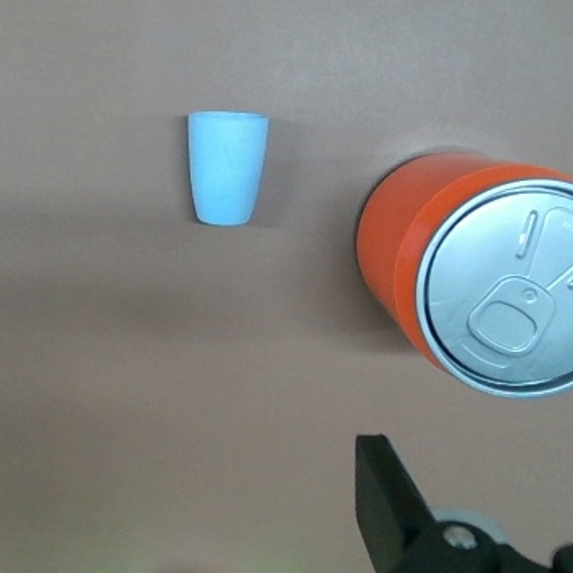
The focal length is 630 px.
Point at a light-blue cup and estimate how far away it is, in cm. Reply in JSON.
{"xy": [226, 139], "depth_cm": 58.7}
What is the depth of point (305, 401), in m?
0.69
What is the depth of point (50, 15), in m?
0.64
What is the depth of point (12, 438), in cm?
71.5
